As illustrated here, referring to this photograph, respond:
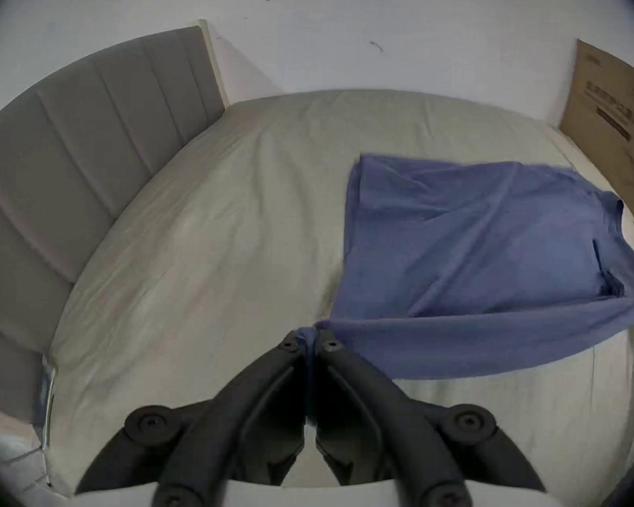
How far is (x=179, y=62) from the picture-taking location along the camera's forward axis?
1.332ft

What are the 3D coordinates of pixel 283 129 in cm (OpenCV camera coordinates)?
(-7.6, -28.1, 45.7)

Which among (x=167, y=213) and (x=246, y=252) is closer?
(x=246, y=252)

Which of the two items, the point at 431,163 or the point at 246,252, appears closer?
the point at 246,252

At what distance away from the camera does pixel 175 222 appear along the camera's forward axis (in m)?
0.304

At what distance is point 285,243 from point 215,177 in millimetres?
221

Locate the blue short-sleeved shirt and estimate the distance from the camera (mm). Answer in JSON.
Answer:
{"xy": [476, 247], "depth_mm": 211}

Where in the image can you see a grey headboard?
(63, 164)

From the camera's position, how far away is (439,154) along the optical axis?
34.2 cm

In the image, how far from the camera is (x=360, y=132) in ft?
1.342

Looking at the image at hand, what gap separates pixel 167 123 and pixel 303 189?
0.465 meters

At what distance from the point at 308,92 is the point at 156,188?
23.63 inches

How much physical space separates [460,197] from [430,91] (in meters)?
0.652

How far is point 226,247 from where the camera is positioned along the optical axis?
0.851 ft

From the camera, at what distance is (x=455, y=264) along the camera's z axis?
0.202 m

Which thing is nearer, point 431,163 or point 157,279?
point 157,279

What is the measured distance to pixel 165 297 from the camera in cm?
22.5

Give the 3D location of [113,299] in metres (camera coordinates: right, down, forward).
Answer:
(-0.282, 0.070, 0.227)

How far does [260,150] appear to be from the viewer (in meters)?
0.401
